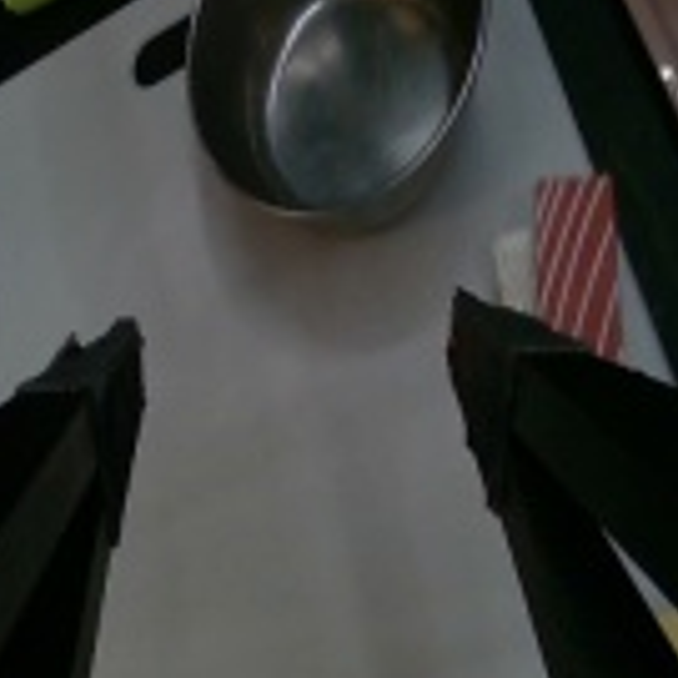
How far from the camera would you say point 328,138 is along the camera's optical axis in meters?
0.35

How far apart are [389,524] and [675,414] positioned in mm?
208

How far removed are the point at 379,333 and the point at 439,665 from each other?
3.74 inches

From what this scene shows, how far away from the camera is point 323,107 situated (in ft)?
1.15

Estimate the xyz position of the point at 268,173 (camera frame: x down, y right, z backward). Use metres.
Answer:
(-0.055, -0.031, -0.345)

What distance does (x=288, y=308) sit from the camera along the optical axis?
33.4 cm

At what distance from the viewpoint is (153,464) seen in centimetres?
33.3

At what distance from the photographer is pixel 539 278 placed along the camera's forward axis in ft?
0.90

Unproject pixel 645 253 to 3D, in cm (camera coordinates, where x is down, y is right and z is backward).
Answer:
(-2.4, 11.3, -30.3)

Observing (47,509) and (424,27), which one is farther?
(424,27)

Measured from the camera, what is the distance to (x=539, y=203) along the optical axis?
282mm

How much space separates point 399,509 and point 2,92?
27.3 cm

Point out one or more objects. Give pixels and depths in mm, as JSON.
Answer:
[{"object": "bowl", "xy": [344, 37], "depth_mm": 355}]

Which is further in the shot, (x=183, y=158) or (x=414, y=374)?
(x=183, y=158)

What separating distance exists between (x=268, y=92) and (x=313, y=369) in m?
0.10

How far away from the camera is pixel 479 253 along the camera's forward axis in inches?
12.54

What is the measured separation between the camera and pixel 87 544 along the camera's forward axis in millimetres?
116

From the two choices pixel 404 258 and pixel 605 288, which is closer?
pixel 605 288
